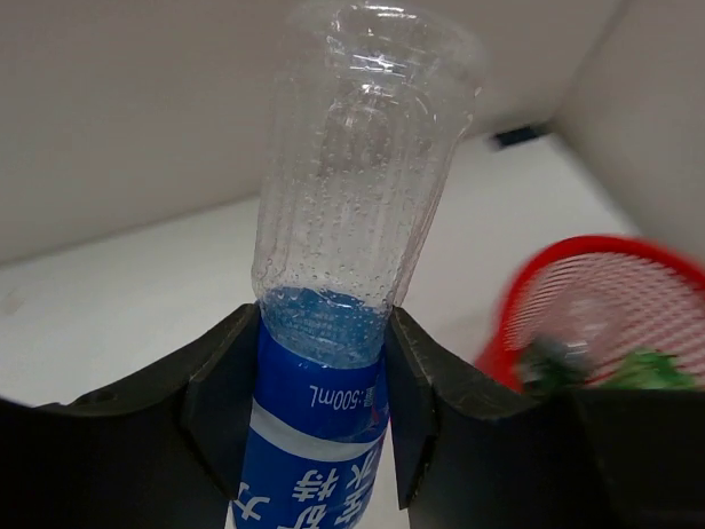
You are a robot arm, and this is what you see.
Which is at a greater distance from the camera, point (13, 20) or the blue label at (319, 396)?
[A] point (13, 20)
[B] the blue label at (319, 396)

A

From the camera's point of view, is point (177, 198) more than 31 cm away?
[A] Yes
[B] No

A

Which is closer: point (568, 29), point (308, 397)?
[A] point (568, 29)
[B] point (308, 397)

B

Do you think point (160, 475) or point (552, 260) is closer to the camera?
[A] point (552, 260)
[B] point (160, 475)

B

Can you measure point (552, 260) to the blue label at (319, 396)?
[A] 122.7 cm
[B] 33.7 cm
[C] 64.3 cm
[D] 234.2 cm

B

